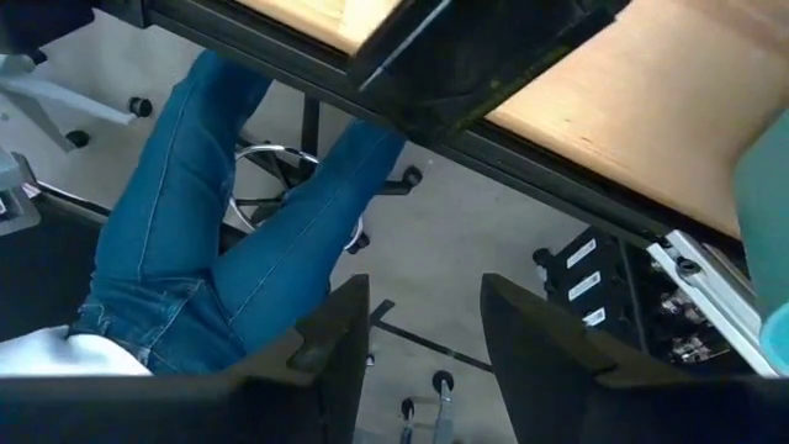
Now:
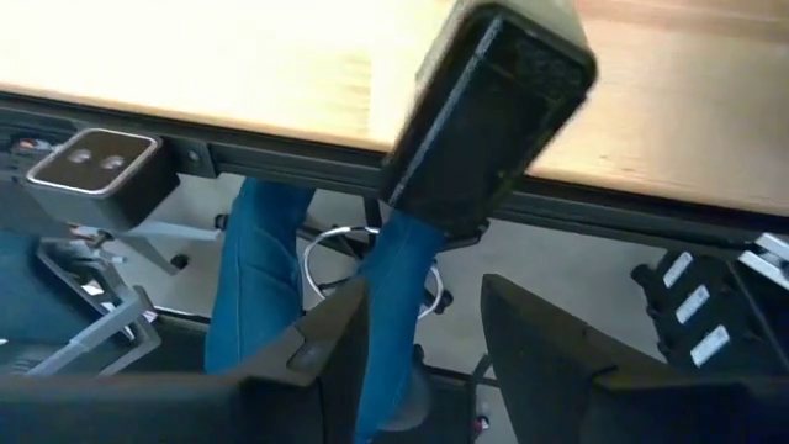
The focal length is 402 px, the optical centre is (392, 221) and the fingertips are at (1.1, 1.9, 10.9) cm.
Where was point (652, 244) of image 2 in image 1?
[581, 219]
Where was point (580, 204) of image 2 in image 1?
[531, 163]
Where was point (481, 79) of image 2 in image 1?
out of view
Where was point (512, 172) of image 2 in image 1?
[505, 86]
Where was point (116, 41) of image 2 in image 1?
out of view
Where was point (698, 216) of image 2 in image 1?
[629, 202]
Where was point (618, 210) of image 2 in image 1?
[564, 178]
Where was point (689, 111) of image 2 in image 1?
[659, 94]
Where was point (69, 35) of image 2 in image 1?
out of view
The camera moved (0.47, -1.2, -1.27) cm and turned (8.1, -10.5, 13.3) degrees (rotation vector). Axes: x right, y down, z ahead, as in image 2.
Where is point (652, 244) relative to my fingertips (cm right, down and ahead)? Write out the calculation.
Match in image 1: (581, 219)
Lens distortion: small
Without the rotation = (581, 219) rotated by (-8.1, 10.5, -13.3) degrees = (681, 221)
Disparity in x = 681 - 652 = 29 px
Pixels from centre = 681 - 392 = 289 px
Depth = (focal length · move right - pixels from centre · move ahead) / disparity = (402 · 0.47 - 289 · (-1.27)) / 29 = (188.94 - (-367.03)) / 29 = 555.97 / 29 = 19.2 cm
Right of the camera ≈ 12.6 cm
Down from the camera ≈ 1.1 cm
From the fingertips = (right, down, depth) - fingertips = (12.6, 1.1, 19.2) - (1.1, 1.9, 10.9) = (11.5, -0.8, 8.3) cm
Between the fingers? no
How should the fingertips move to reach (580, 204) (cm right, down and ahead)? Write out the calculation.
Match in image 1: (531, 163)
Lens distortion: small
Without the rotation = (531, 163) rotated by (-8.1, 10.5, -13.3) degrees = (604, 176)
Disparity in y = 176 - 204 = -28 px
Pixels from centre = 176 - 221 = -45 px
Depth = (focal length · move down - pixels from centre · move ahead) / disparity = (402 · (-1.2) - (-45) · (-1.27)) / (-28) = (-482.4 - 57.15) / (-28) = -539.55 / (-28) = 19.3 cm
Right of the camera = (x - centre x) · depth / focal length = (580 - 392) · 19.3 / 402 = 9.0 cm
Down from the camera = (y - centre y) · depth / focal length = (204 - 221) · 19.3 / 402 = -0.8 cm
From the fingertips = (right, down, depth) - fingertips = (9.0, -0.8, 19.3) - (1.1, 1.9, 10.9) = (7.9, -2.7, 8.4) cm
Between the fingers? no
